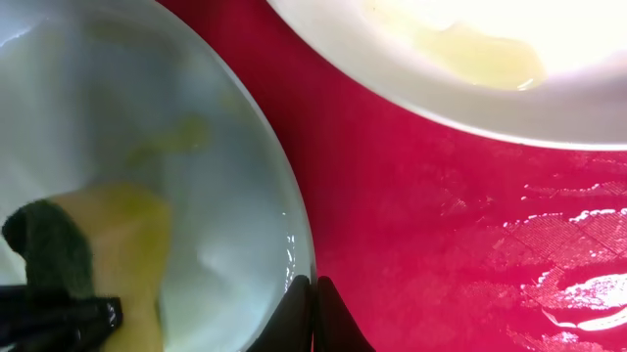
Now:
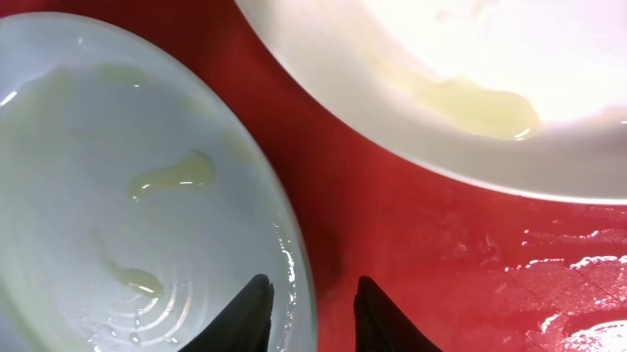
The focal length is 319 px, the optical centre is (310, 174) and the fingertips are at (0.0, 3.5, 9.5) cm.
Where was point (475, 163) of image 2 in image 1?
[477, 113]
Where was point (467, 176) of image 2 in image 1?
[470, 125]
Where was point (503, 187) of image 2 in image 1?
[504, 135]
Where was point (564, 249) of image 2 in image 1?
[564, 203]
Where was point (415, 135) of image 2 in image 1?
[415, 85]
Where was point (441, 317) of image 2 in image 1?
[439, 273]
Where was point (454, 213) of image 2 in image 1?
[454, 168]
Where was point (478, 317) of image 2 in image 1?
[475, 272]
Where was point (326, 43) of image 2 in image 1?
out of view
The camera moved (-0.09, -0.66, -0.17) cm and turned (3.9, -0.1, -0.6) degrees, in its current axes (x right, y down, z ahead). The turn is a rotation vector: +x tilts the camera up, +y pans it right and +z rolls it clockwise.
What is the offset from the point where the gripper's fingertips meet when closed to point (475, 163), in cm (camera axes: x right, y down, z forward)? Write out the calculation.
Same point in image 1: (477, 113)
Lens distortion: small
Without the rotation = (477, 113) rotated by (-3.9, 0.1, 0.6) degrees = (476, 137)
Disparity in y = 137 − 163 = -26 px
Pixels from centre = 137 − 174 = -37 px
Depth = (focal length × move down − pixels from centre × move ahead) / disparity = (319 × (-0.66) − (-37) × (-0.17)) / (-26) = (-210.54 − 6.29) / (-26) = -216.83 / (-26) = 8.3 cm
Right of the camera = (x − centre x) × depth / focal length = (475 − 310) × 8.3 / 319 = 4.3 cm
Down from the camera = (y − centre y) × depth / focal length = (163 − 174) × 8.3 / 319 = -0.3 cm
Offset = (right, down, depth) − fingertips = (4.3, -0.3, 8.3) − (0.0, 3.5, 9.5) = (4.3, -3.8, -1.2) cm
Between the fingers? no
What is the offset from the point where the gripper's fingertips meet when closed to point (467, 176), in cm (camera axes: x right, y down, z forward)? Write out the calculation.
Same point in image 1: (470, 125)
Lens distortion: small
Without the rotation = (470, 125) rotated by (-3.9, 0.1, 0.6) degrees = (470, 149)
Disparity in y = 149 − 176 = -27 px
Pixels from centre = 149 − 174 = -25 px
Depth = (focal length × move down − pixels from centre × move ahead) / disparity = (319 × (-0.66) − (-25) × (-0.17)) / (-27) = (-210.54 − 4.25) / (-27) = -214.79 / (-27) = 8.0 cm
Right of the camera = (x − centre x) × depth / focal length = (467 − 310) × 8.0 / 319 = 3.9 cm
Down from the camera = (y − centre y) × depth / focal length = (176 − 174) × 8.0 / 319 = 0.1 cm
Offset = (right, down, depth) − fingertips = (3.9, 0.1, 8.0) − (0.0, 3.5, 9.5) = (3.9, -3.4, -1.5) cm
Between the fingers? no
